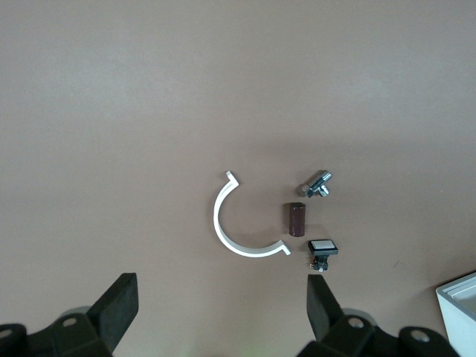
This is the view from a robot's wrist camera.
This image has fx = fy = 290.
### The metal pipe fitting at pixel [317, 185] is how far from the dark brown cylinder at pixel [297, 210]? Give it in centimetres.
roughly 5.9 cm

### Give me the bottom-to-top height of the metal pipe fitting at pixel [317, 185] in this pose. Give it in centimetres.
I'd say 1.8 cm.

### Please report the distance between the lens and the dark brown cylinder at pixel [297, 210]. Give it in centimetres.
Around 54.3 cm.

